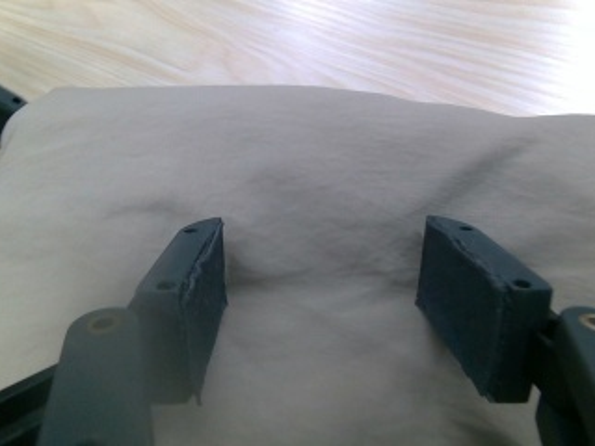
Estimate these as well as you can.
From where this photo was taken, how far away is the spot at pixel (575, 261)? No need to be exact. Somewhere near 11cm.
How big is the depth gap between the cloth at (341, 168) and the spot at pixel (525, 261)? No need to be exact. That's about 3cm.
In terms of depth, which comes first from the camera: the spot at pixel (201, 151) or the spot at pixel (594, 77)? The spot at pixel (201, 151).
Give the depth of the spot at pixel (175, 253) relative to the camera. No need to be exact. 8cm, roughly.
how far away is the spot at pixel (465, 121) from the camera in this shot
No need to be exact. The spot at pixel (465, 121) sits about 15cm away.
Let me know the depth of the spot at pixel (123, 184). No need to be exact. That's 15cm.
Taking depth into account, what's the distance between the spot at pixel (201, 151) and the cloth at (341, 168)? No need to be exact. About 6cm apart.
